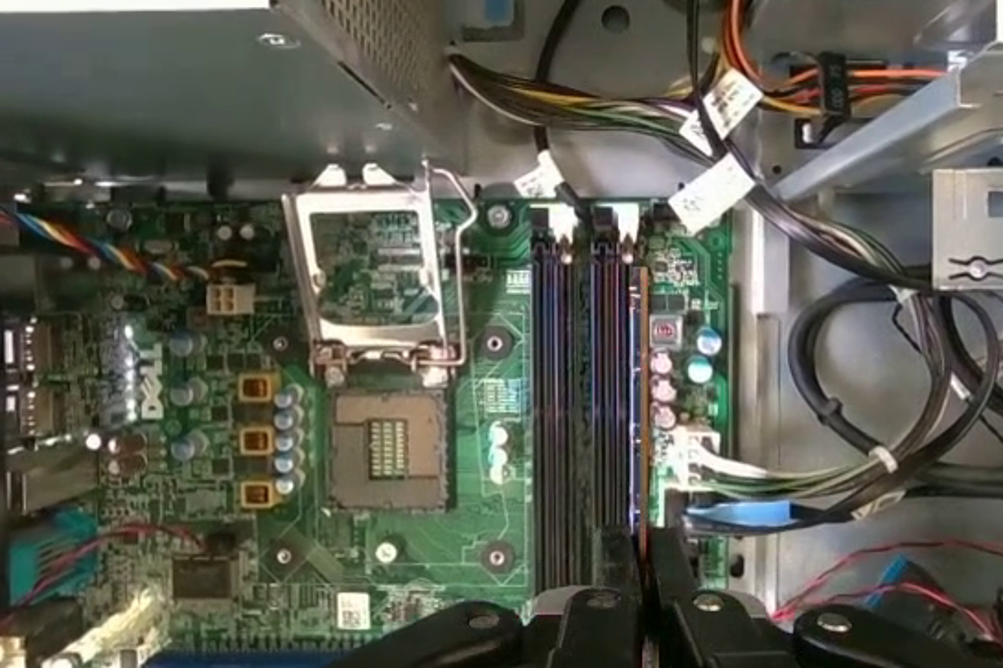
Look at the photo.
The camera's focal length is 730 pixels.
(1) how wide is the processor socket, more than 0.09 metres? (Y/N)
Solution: N.
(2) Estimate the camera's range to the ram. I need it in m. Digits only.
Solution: 0.244
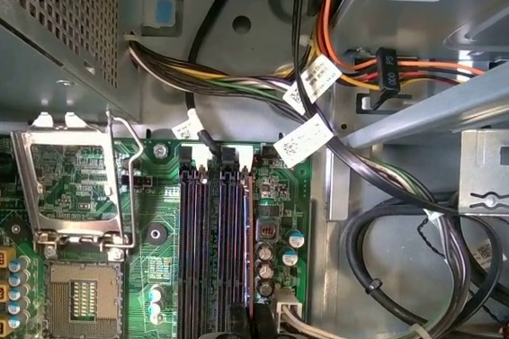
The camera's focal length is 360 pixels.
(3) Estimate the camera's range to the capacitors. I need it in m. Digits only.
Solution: 0.176
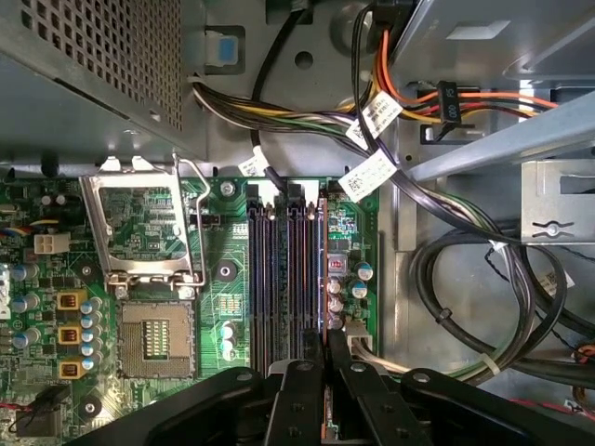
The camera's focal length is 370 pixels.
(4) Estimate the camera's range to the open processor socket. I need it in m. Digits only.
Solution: 0.196
